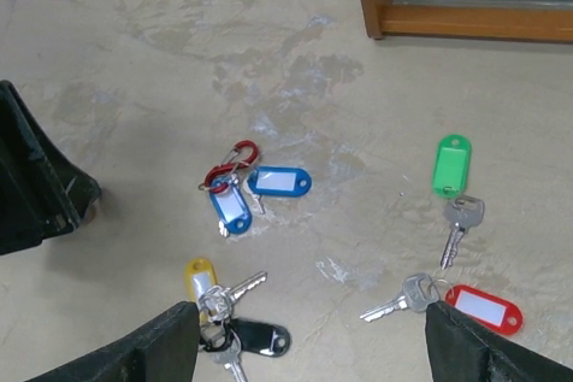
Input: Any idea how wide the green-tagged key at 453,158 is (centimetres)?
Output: 2.2 cm
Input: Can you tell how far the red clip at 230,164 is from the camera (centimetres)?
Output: 36.6 cm
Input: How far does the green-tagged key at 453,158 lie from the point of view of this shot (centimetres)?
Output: 33.0 cm
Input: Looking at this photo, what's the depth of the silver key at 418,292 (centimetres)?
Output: 31.5 cm
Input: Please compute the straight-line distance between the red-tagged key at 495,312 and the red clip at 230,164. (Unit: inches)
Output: 8.6 in
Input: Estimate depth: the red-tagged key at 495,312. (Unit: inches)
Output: 11.7 in
